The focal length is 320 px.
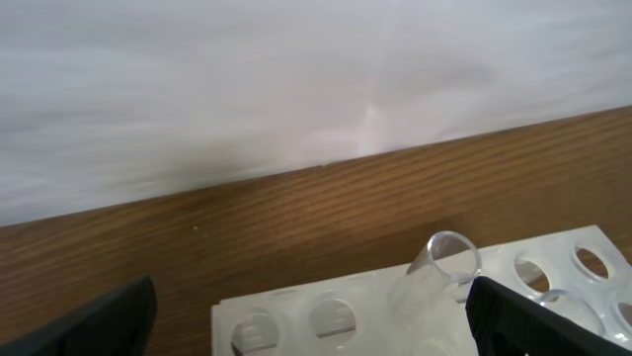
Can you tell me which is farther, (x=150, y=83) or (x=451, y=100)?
(x=451, y=100)

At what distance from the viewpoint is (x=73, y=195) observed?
9.69 inches

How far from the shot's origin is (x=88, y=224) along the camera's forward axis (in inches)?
9.85

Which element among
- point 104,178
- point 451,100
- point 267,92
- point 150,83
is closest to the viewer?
point 150,83

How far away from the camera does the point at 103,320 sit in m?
0.075

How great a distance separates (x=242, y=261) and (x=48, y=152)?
5.88 inches

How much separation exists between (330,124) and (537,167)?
208 mm

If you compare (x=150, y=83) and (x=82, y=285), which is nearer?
(x=150, y=83)

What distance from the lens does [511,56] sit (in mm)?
257

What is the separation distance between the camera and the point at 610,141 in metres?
0.326

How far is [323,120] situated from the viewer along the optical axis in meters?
0.252

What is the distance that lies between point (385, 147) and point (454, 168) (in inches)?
2.66

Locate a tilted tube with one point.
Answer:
(439, 272)

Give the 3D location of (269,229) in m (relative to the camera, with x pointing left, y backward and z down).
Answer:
(0.032, -0.251, 0.040)

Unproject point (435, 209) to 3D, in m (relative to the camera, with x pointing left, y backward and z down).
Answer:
(-0.106, -0.268, 0.025)

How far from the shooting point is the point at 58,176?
9.02 inches

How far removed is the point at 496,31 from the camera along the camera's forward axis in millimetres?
233

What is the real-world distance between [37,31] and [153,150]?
0.095 metres
